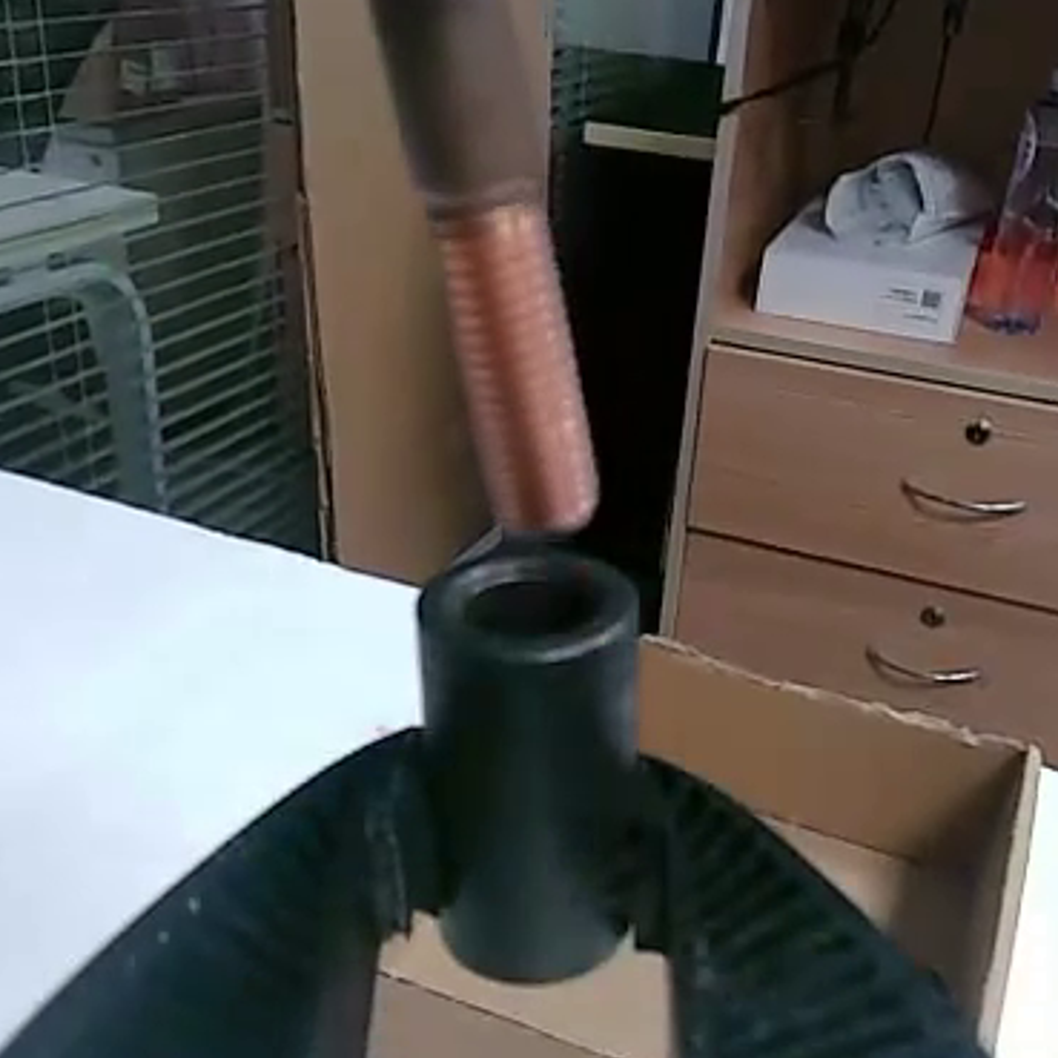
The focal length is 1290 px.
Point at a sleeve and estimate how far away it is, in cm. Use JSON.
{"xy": [529, 663], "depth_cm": 11.5}
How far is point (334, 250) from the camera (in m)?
1.22
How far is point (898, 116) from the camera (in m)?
1.28
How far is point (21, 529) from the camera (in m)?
0.56
